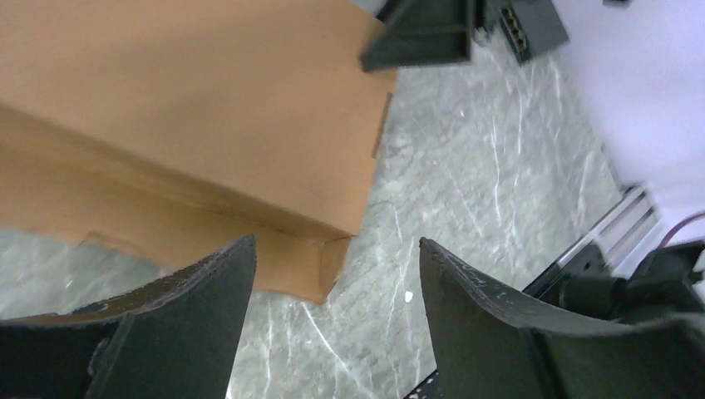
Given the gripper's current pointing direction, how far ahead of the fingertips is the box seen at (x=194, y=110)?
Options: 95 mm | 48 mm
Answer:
95 mm
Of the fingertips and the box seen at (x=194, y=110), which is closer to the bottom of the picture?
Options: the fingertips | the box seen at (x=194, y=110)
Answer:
the fingertips
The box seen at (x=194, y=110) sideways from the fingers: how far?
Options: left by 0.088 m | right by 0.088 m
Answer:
left by 0.088 m
